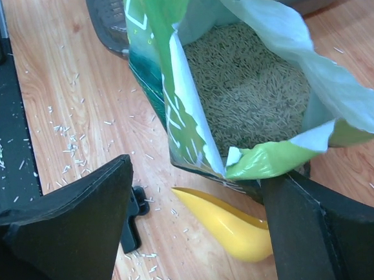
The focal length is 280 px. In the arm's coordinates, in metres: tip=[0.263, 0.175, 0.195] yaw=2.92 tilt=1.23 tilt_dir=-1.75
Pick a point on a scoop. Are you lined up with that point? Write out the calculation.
Scoop: pixel (221, 226)
Where the gripper would land, going straight down: (209, 195)
Error right in the image ≈ 0.011 m
Error up in the image ≈ -0.029 m
Image right, in the arm's axes = (cos(yaw), sin(yaw)) = (cos(2.92), sin(2.92)) = (-0.976, 0.220)
Image up, in the arm's axes = (-sin(yaw), cos(yaw)) = (-0.220, -0.976)
Move = error right * image right + error up * image up = 0.011 * (-0.976, 0.220) + (-0.029) * (-0.220, -0.976) = (-0.004, 0.031) m
New position = tip + move = (0.263, 0.175) + (-0.004, 0.031) = (0.259, 0.206) m
Length of the move = sqrt((-0.004)^2 + 0.031^2) = 0.031 m
Lined up (within 0.02 m)? 0.031 >= 0.02, so no
